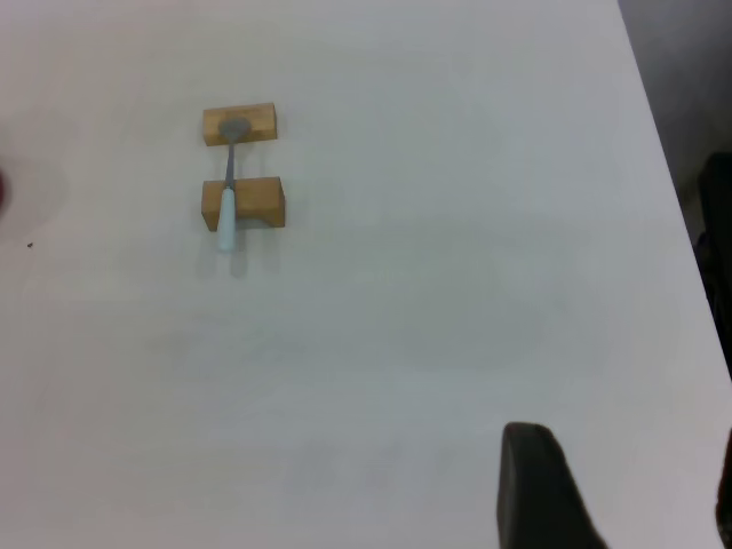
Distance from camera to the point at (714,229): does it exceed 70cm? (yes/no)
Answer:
yes
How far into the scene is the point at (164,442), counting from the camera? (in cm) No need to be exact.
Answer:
The camera sees the point at (164,442) at a depth of 48cm.
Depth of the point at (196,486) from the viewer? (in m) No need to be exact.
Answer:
Looking through the camera, the point at (196,486) is about 0.47m away.
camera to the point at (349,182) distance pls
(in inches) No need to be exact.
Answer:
The point at (349,182) lies at roughly 23in from the camera.
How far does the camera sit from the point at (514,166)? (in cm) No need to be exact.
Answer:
The distance between the lens and the point at (514,166) is 59cm.
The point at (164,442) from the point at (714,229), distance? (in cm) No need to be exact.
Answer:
distance from the point at (164,442) to the point at (714,229) is roughly 78cm
